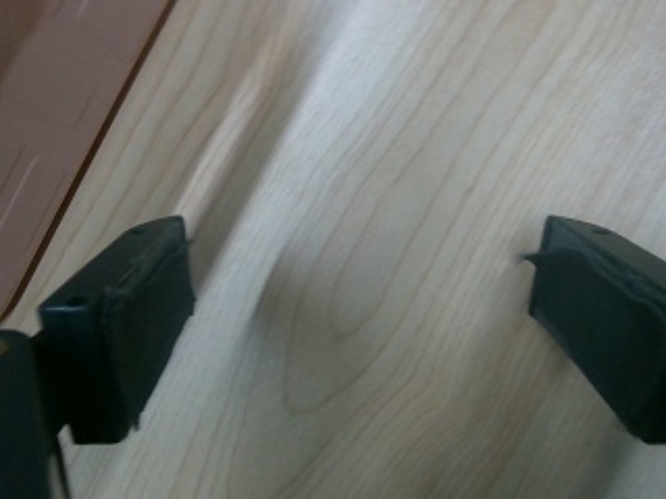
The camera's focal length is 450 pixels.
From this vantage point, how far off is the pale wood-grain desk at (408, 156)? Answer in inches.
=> Looks like 4.4 in.
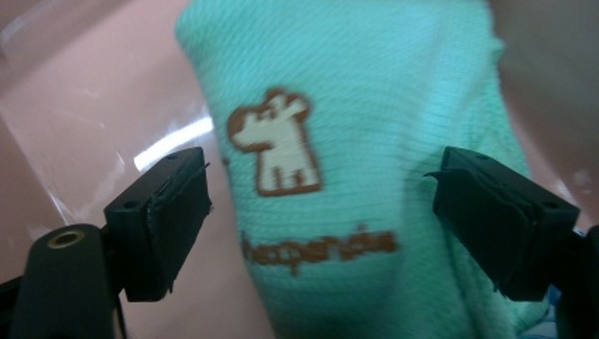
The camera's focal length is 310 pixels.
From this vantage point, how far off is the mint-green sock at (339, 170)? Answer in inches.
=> Looks like 2.9 in.
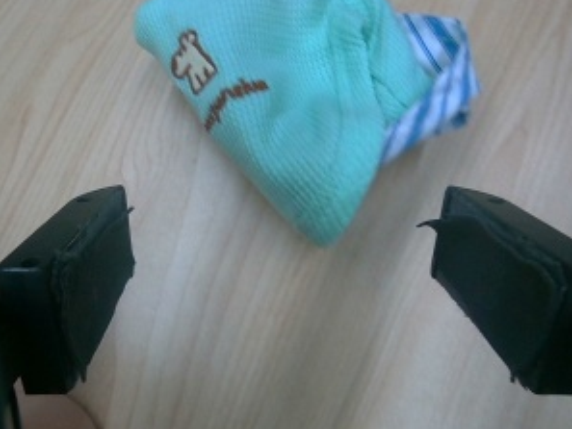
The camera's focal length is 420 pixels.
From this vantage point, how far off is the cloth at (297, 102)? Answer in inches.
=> Looks like 6.1 in.
